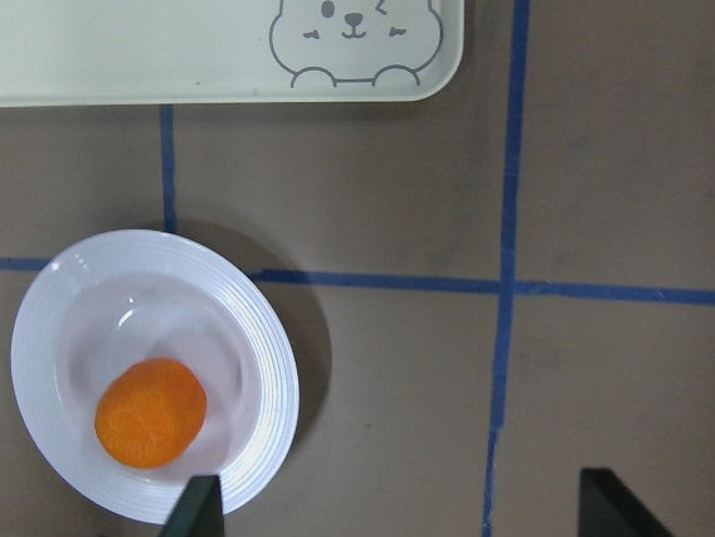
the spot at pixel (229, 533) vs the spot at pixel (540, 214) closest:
the spot at pixel (540, 214)
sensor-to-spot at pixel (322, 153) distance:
15.5 inches
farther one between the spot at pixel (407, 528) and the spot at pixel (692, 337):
the spot at pixel (407, 528)
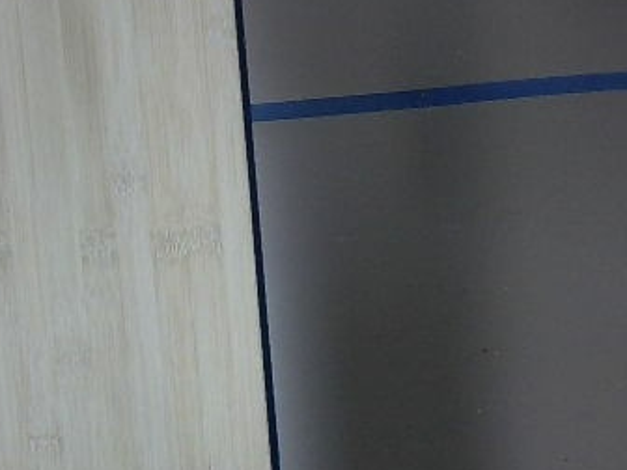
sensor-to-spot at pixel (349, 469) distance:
19.7 inches
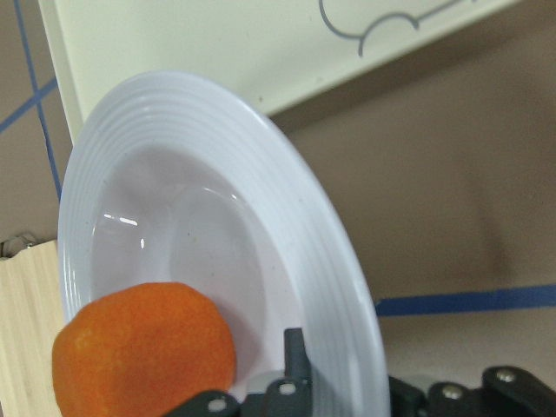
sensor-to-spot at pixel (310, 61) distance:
9.5 inches
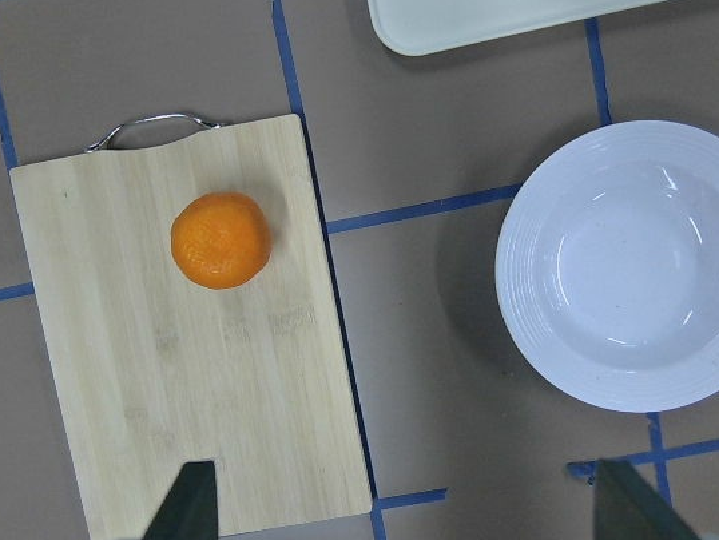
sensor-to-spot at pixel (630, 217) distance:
19.5 inches
